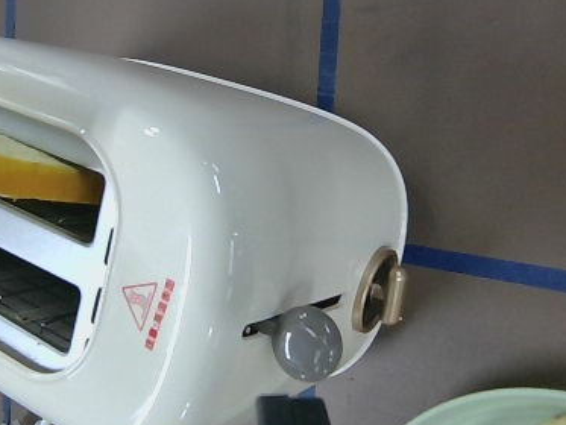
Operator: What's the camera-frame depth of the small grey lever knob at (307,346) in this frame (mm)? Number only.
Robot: 223
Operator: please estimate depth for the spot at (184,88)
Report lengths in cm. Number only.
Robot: 25.9
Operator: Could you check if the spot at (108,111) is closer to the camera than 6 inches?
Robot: no
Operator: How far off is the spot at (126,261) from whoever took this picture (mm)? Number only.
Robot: 229
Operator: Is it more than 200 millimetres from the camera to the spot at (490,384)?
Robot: yes
